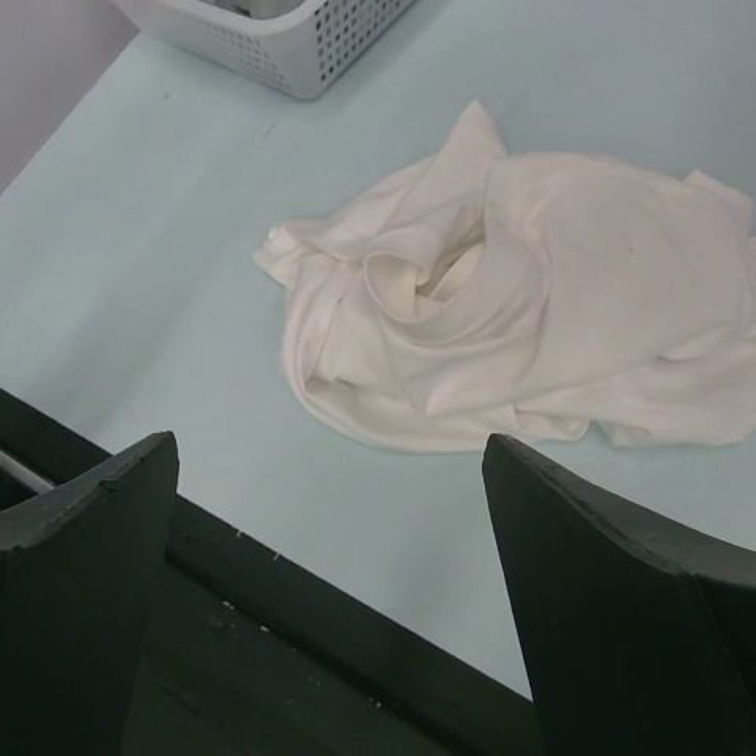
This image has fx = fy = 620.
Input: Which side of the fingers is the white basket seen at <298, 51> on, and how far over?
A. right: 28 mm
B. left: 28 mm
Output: B
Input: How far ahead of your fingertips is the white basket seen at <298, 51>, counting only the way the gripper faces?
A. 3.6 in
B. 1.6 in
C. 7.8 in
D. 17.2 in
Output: D
